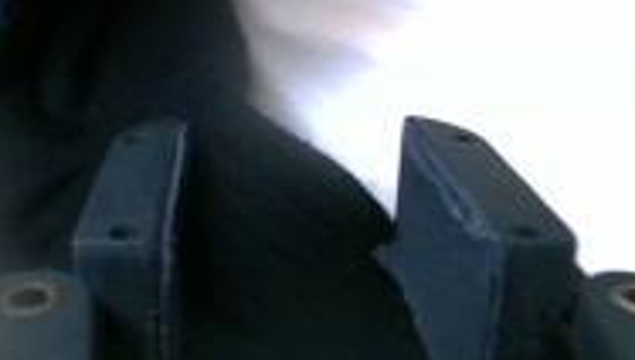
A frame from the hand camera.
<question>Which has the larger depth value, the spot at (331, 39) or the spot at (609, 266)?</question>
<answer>The spot at (331, 39).</answer>
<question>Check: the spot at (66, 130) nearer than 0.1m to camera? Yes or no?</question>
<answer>No.</answer>
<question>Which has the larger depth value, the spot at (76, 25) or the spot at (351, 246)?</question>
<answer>The spot at (76, 25).</answer>
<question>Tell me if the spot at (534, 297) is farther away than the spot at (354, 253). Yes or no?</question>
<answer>No.</answer>
